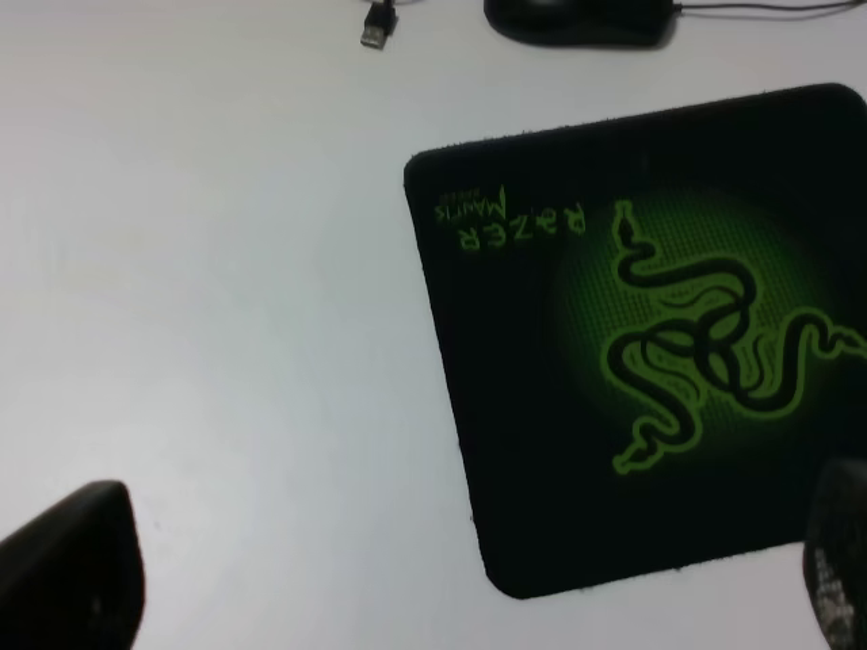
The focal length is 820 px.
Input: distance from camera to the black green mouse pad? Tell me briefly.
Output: The range from the camera to the black green mouse pad is 42.7 cm.
